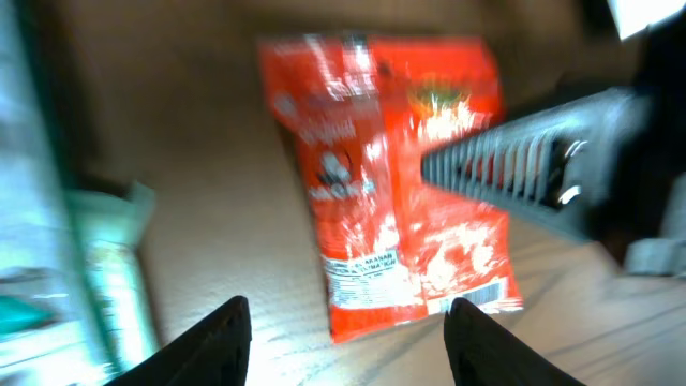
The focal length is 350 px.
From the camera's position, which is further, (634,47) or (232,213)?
(634,47)

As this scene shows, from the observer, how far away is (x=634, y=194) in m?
0.13

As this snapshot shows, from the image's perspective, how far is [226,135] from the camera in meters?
0.18

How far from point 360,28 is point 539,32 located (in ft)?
0.43

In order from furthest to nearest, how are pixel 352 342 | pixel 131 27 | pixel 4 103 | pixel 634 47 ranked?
pixel 634 47 > pixel 352 342 > pixel 131 27 > pixel 4 103

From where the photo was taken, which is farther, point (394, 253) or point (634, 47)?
point (634, 47)

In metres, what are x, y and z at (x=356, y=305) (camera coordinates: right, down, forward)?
(0.005, 0.058, 0.182)

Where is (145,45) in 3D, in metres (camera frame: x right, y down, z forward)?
(-0.096, -0.071, 0.165)

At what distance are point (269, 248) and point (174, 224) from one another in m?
0.05

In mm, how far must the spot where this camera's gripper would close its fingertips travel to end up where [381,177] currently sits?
89

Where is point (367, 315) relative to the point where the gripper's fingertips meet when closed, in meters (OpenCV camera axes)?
(0.012, 0.031, 0.088)

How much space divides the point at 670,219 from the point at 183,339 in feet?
0.50

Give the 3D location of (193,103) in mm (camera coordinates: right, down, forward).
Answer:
(-76, -45, 173)

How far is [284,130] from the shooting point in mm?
187

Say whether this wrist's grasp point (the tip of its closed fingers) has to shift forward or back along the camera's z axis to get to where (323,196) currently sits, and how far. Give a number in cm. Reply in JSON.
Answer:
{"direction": "forward", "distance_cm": 7.6}

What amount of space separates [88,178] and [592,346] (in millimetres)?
345

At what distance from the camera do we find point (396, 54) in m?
0.17

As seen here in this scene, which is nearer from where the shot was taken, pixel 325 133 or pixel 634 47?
pixel 325 133

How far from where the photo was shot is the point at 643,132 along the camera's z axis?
0.423 ft

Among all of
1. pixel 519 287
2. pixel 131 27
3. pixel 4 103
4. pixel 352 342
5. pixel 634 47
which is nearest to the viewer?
pixel 4 103

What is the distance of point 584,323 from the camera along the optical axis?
0.847ft

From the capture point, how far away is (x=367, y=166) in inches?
6.67

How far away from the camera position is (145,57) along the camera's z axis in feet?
0.54

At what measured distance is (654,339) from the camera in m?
0.28

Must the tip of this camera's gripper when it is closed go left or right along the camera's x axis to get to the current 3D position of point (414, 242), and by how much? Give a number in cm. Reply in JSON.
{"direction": "right", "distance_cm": 3.6}

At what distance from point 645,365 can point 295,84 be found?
347 mm

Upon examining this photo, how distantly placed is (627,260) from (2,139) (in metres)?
0.23
